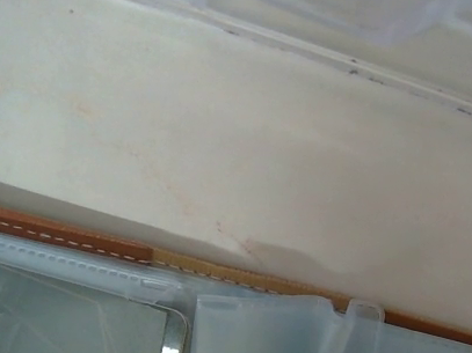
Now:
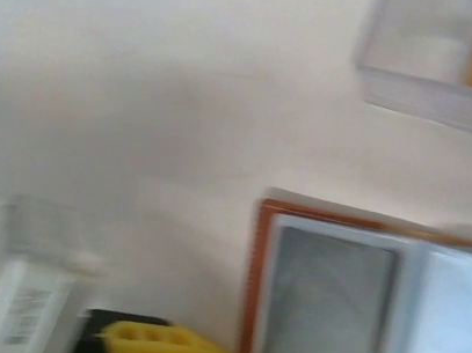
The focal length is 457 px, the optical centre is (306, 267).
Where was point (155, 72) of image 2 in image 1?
out of view
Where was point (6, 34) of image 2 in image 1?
out of view
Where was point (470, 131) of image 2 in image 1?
[273, 46]
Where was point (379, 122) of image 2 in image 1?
[101, 24]
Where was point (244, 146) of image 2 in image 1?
out of view
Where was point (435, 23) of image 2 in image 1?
out of view
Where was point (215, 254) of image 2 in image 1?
out of view
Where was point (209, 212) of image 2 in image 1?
out of view
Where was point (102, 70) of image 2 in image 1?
out of view
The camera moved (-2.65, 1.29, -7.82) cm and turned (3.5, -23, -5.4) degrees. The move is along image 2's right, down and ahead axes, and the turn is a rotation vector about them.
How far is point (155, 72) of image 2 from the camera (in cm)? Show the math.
In image 1: out of view, so can't triangulate
Depth by eye ≈ 23.5 cm
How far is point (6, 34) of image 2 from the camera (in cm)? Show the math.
In image 1: out of view, so can't triangulate
Depth by eye ≈ 29.8 cm
